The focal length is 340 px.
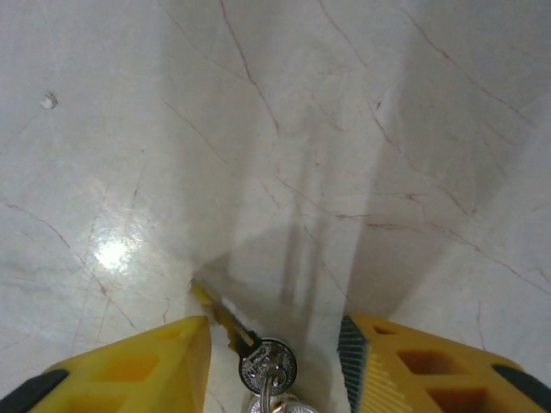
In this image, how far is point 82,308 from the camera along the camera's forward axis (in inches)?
3.86

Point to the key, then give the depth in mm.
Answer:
(267, 366), 92 mm

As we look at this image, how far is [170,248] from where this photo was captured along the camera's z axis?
9.4cm

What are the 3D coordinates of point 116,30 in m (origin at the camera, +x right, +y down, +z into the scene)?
(-0.040, -0.046, 0.087)

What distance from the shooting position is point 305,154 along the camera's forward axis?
8.8cm

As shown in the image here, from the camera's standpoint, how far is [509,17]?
0.265 ft

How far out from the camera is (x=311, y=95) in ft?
0.283

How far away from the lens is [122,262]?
9.5cm

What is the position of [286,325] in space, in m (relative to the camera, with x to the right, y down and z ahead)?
(0.004, 0.033, 0.094)

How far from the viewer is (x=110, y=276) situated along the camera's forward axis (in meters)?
0.096

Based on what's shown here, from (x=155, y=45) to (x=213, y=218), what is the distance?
0.048 m

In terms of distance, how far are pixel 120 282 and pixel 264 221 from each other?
0.149 feet

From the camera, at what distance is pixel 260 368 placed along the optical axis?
9.2cm

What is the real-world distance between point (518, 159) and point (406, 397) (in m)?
0.066

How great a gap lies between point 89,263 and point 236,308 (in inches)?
1.72
